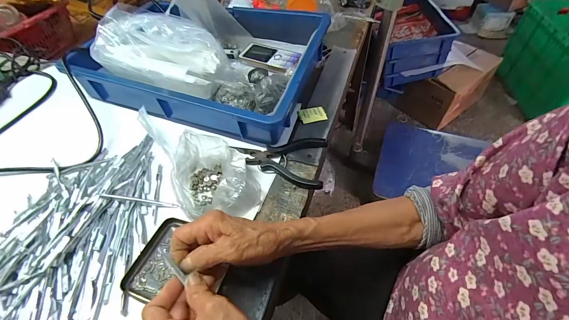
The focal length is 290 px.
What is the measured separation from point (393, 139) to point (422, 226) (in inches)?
34.04

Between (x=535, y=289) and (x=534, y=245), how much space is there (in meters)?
0.031

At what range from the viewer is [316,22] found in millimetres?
556

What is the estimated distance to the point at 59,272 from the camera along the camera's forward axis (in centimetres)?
33.5

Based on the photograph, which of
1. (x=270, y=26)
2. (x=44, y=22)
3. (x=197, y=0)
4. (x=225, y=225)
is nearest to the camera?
(x=225, y=225)

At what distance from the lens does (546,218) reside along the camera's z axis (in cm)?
18.2

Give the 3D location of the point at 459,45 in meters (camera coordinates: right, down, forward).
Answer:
(0.891, -0.583, 1.462)

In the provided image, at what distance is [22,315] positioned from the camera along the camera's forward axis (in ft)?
0.997

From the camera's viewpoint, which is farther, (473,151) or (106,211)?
(473,151)

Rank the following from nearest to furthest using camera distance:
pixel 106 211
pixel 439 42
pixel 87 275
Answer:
pixel 87 275 → pixel 106 211 → pixel 439 42

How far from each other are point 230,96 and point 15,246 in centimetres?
34.7

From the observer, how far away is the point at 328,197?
46.58 inches

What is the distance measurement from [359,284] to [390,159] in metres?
0.747

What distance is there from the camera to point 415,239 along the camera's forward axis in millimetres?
338

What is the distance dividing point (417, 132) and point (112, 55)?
1121 millimetres

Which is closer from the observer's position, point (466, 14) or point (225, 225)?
point (225, 225)

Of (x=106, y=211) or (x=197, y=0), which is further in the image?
(x=197, y=0)

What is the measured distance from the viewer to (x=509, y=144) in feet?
0.898

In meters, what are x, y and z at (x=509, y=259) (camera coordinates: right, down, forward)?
(0.164, 0.073, 0.210)

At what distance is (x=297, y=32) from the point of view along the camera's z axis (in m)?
0.592

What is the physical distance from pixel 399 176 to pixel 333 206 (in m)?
0.279

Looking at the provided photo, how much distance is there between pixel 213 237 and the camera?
281 millimetres

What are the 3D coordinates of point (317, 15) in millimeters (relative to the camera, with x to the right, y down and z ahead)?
(63, -274, 547)
